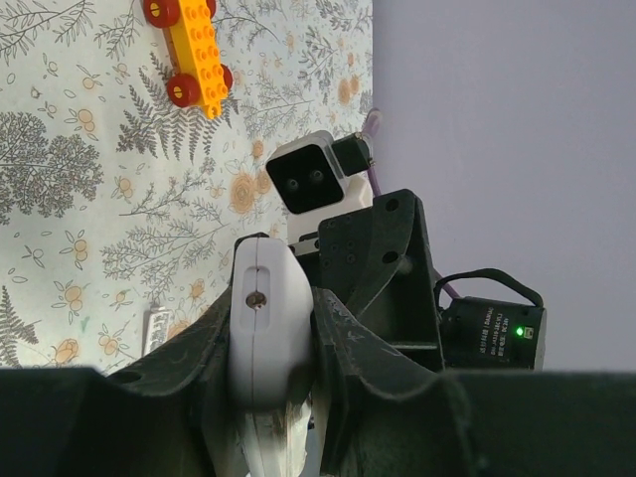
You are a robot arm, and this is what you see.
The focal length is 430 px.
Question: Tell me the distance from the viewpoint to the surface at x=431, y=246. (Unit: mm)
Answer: The depth is 801 millimeters.

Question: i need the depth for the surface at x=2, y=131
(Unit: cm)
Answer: It's 25.5 centimeters away.

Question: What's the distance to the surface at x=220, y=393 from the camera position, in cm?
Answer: It's about 8.4 centimeters away.

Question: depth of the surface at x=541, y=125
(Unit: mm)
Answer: It's about 669 millimeters away.

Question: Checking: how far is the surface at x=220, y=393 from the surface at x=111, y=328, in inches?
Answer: Somewhere around 11.9 inches.

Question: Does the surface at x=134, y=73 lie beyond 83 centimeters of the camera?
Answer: No.

